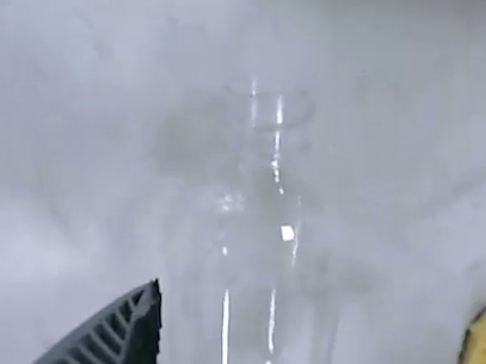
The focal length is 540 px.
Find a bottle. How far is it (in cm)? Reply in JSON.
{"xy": [252, 314], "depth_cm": 16.1}
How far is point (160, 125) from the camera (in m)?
0.137
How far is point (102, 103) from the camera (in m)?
0.135
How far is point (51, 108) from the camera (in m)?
0.135
